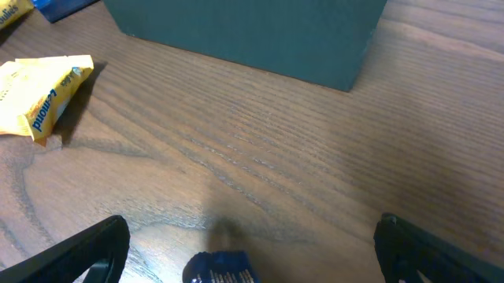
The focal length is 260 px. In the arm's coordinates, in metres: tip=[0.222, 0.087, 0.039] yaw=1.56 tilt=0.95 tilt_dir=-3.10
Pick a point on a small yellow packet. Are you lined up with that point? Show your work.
Small yellow packet: pixel (41, 81)
Where the gripper would land, going straight down: (255, 250)
Offset right in the picture ≈ -0.147 m
Offset up in the picture ≈ 0.104 m
Picture right, in the arm's axes = (cos(yaw), sin(yaw)) = (cos(1.56), sin(1.56)) = (0.011, 1.000)
Picture up, in the arm's axes = (-sin(yaw), cos(yaw)) = (-1.000, 0.011)
Move = offset right × picture right + offset up × picture up = -0.147 × (0.011, 1.000) + 0.104 × (-1.000, 0.011) = (-0.106, -0.146) m
New position = tip + move = (0.222, 0.087) + (-0.106, -0.146) = (0.116, -0.059) m
Distance to move = √((-0.106)² + (-0.146)²) = 0.180 m
Lined up (within 0.02 m)? 0.180 ≥ 0.02, so no
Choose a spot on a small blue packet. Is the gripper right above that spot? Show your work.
Small blue packet: pixel (221, 266)
Where the gripper would land, going straight down: (255, 250)
Offset right in the picture ≈ -0.015 m
Offset up in the picture ≈ -0.009 m
Picture right, in the arm's axes = (cos(yaw), sin(yaw)) = (cos(1.56), sin(1.56)) = (0.011, 1.000)
Picture up, in the arm's axes = (-sin(yaw), cos(yaw)) = (-1.000, 0.011)
Move = offset right × picture right + offset up × picture up = -0.015 × (0.011, 1.000) + (-0.009) × (-1.000, 0.011) = (0.009, -0.015) m
New position = tip + move = (0.222, 0.087) + (0.009, -0.015) = (0.231, 0.072) m
Distance to move = √(0.009² + (-0.015)²) = 0.017 m
Lined up (within 0.02 m)? 0.017 < 0.02, so yes
